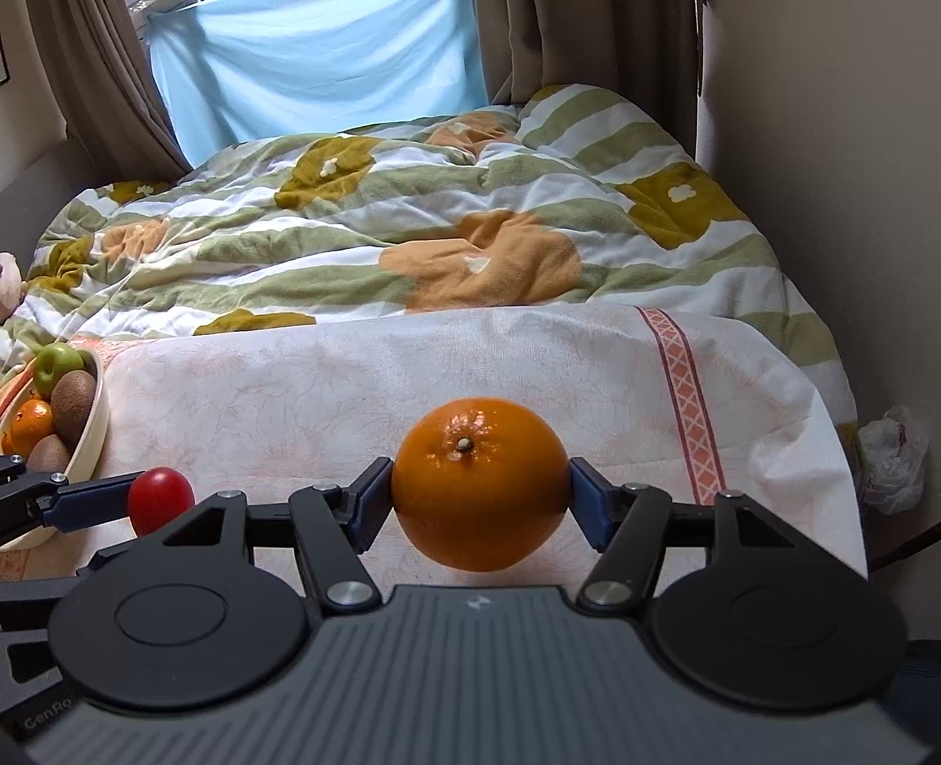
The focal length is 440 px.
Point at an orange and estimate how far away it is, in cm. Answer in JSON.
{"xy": [480, 484], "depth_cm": 11.4}
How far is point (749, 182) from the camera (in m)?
0.838
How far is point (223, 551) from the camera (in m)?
0.062
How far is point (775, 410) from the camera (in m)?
0.184
